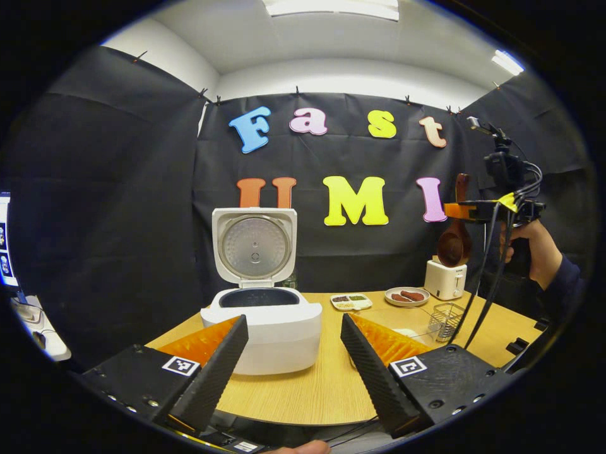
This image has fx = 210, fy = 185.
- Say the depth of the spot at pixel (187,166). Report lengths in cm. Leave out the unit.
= 91.3
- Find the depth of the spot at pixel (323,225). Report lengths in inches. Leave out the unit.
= 38.8
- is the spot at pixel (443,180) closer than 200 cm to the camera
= Yes.
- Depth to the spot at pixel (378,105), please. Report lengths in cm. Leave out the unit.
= 99.5
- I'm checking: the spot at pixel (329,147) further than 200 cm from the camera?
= No.
